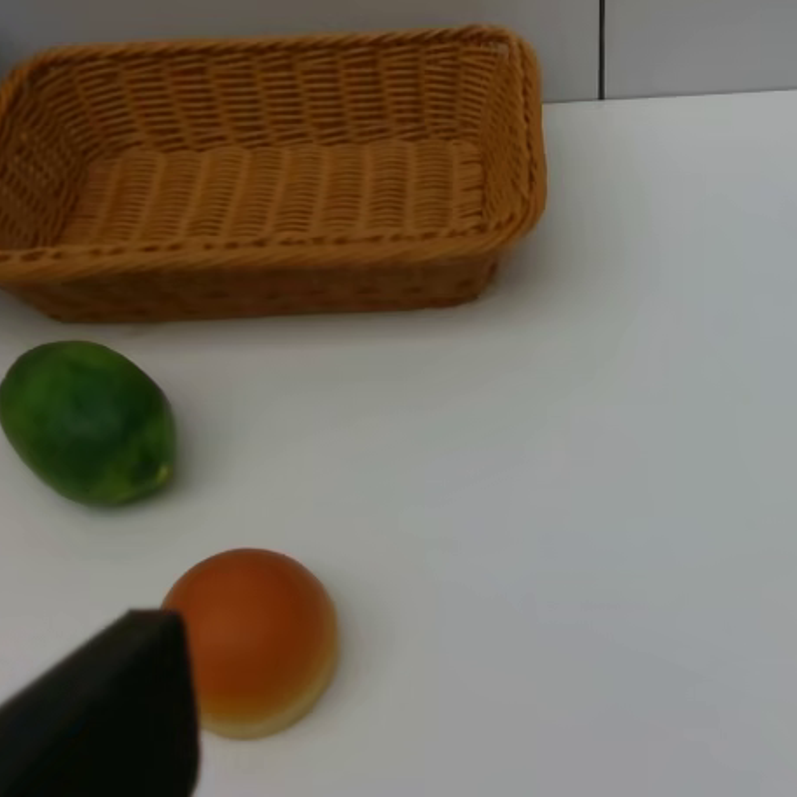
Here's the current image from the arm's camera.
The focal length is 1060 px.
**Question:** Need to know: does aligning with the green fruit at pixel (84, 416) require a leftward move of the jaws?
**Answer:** Yes

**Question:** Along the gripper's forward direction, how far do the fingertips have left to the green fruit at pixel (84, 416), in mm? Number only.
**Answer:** 306

